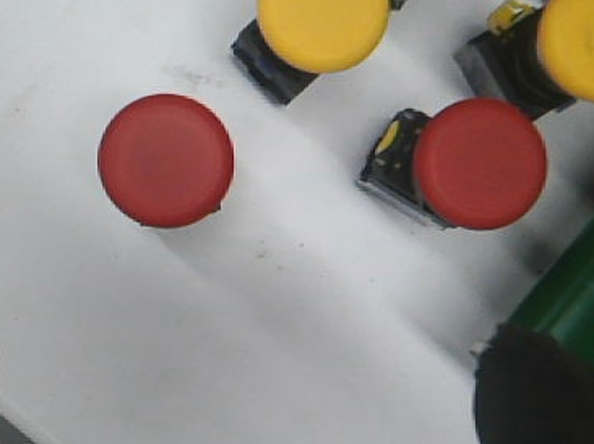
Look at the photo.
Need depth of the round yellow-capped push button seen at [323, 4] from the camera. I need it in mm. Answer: 225 mm.
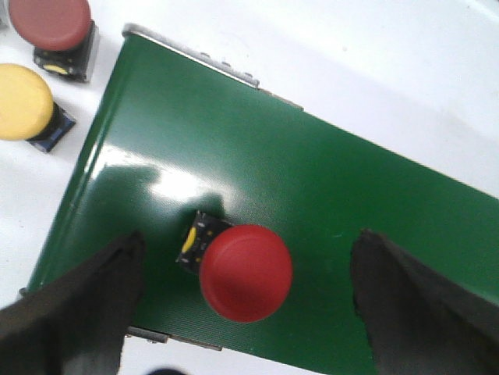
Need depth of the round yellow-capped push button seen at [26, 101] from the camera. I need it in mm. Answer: 192 mm.
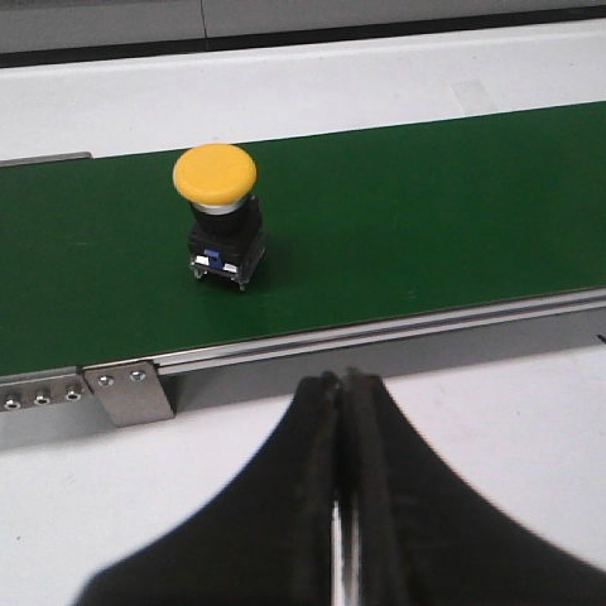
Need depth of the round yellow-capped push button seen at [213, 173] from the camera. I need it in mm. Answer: 283 mm.
